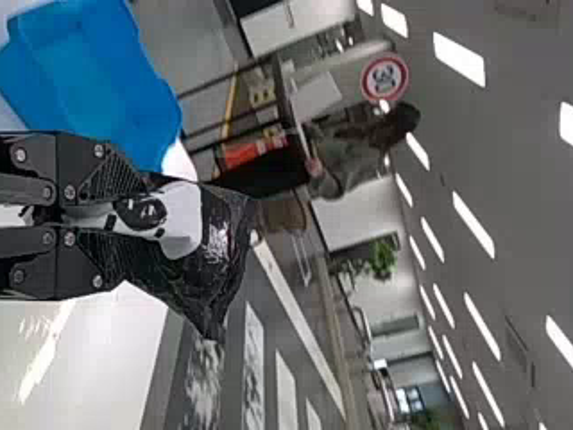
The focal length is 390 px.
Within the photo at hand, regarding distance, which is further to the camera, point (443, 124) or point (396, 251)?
point (396, 251)

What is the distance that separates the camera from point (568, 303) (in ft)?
11.883

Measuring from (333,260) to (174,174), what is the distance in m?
7.547

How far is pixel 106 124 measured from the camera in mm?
587

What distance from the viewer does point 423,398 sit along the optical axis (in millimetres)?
7290

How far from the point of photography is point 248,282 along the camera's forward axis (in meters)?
3.649

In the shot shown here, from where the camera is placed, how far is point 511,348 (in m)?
5.060

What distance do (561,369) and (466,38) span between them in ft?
11.314

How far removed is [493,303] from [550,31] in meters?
3.634

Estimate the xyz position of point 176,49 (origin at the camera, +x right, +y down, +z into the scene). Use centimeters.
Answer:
(-106.8, -160.3, 368.8)

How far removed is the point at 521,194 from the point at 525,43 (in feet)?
4.665

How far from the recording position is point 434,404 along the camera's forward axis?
7.241m

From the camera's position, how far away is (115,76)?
639 millimetres

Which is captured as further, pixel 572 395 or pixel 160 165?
pixel 572 395

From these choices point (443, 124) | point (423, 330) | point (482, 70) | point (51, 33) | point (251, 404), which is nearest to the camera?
point (51, 33)

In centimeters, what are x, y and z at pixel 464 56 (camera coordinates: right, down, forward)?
(174.7, -156.2, 388.9)

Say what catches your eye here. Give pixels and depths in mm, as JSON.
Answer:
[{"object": "blue bin", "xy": [95, 81], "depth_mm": 599}]

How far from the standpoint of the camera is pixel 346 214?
322.52 inches
